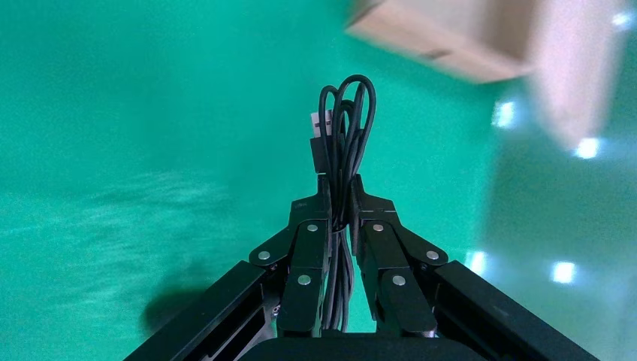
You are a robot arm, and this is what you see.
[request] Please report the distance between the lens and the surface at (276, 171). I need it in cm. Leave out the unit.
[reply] 27.0
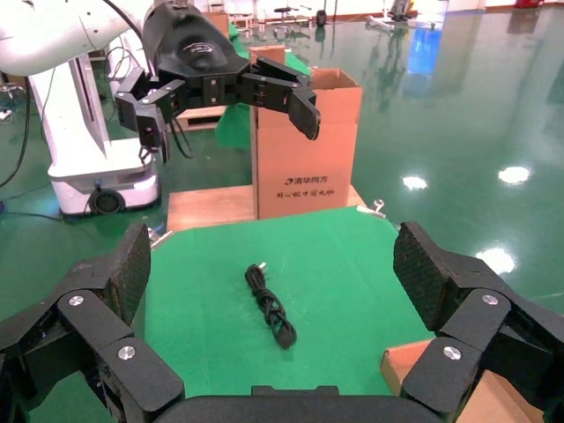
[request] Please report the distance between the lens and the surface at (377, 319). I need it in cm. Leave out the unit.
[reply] 71.0
